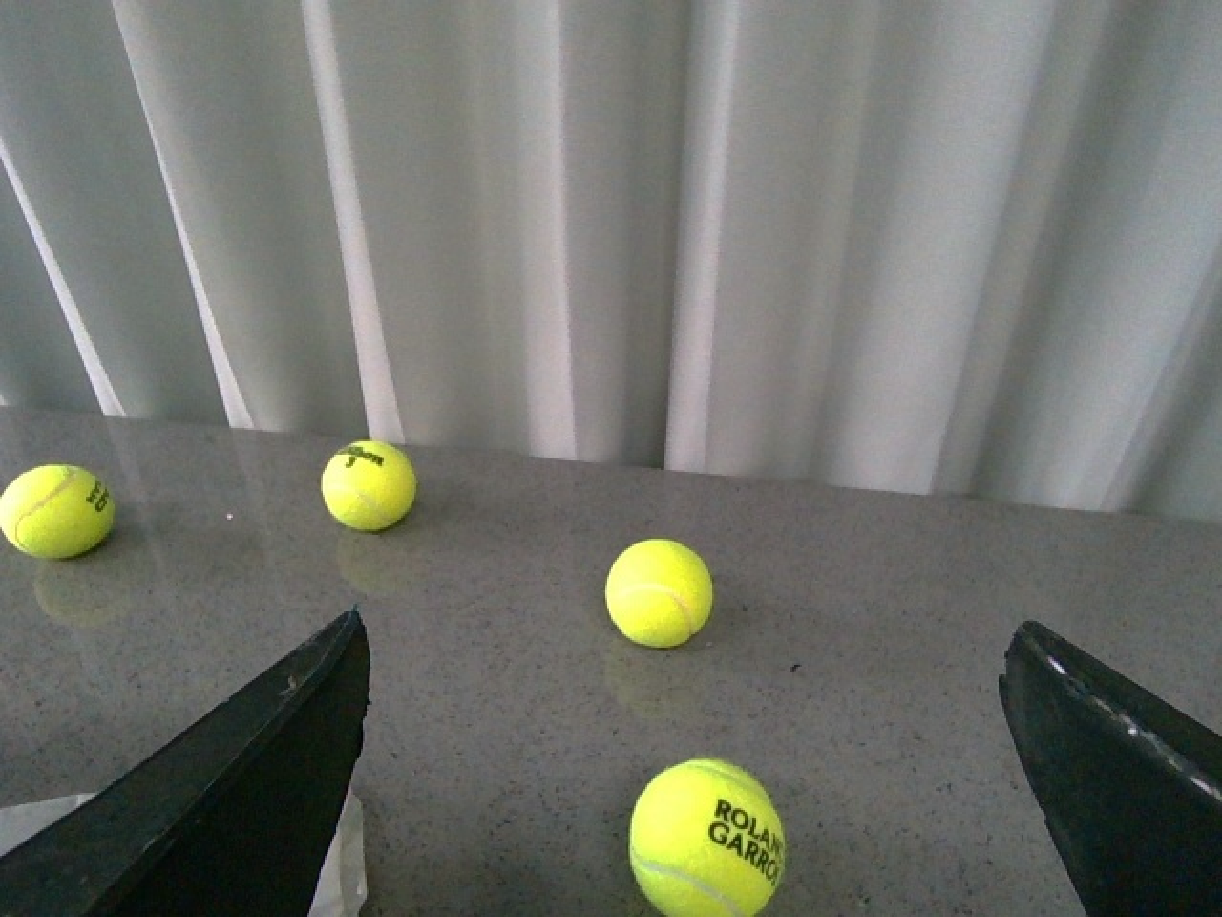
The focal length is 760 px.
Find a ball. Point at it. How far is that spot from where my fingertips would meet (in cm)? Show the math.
Where the fingertips would meet: at (671, 638), depth ≈ 10.0 cm
Ball: at (707, 849), depth ≈ 29.9 cm
Ahead = object depth - fingertip depth = 29.9 - 10.0 = 19.9 cm
Right of the fingertips ≈ 3.0 cm
Down from the fingertips ≈ 12.8 cm
Distance = √(ahead² + right² + down²) = √(19.9² + 3.0² + 12.8²) = 23.9 cm
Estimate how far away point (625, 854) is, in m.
0.364
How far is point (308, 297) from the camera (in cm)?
67.5
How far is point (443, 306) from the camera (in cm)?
64.8
